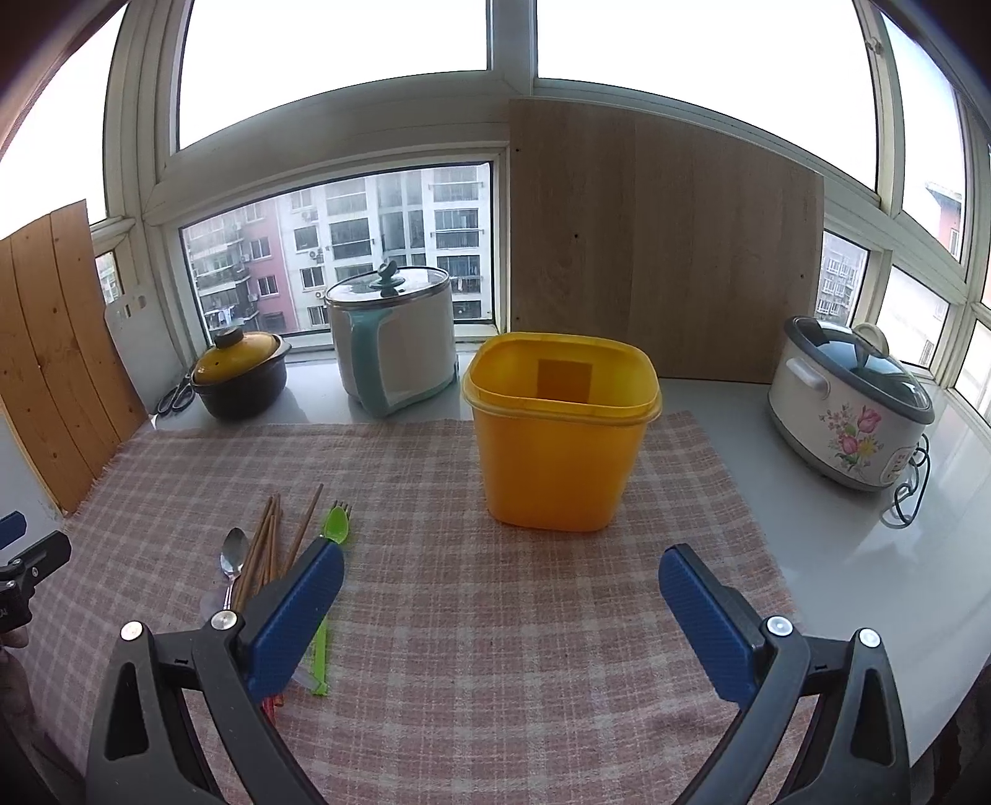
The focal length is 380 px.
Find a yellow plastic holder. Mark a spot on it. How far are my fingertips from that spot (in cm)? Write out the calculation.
Where the fingertips would meet: pixel (501, 535), depth ≈ 12.9 cm
Yellow plastic holder: pixel (562, 409), depth ≈ 24.2 cm
Forward = object depth - fingertip depth = 24.2 - 12.9 = 11.3 cm
Right of the fingertips ≈ 4.0 cm
Down from the fingertips ≈ -5.0 cm
Straight-line distance = √(forward² + right² + down²) = √(11.3² + 4.0² + (-5.0)²) = 13.0 cm
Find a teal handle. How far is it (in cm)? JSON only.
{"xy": [366, 370], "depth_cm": 40.4}
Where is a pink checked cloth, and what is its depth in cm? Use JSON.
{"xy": [500, 664], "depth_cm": 23.8}
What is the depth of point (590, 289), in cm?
50.3
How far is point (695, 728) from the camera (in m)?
0.178
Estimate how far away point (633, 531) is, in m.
0.332
